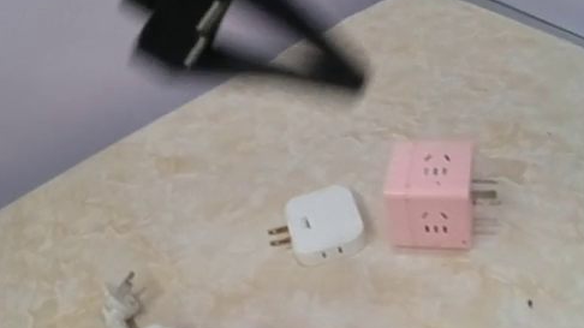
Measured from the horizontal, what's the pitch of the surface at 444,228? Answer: 90 degrees
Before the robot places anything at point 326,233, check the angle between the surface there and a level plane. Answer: 1 degree
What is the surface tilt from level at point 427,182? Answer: 2 degrees
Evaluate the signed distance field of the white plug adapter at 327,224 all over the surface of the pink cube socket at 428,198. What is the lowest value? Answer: 0.020 m
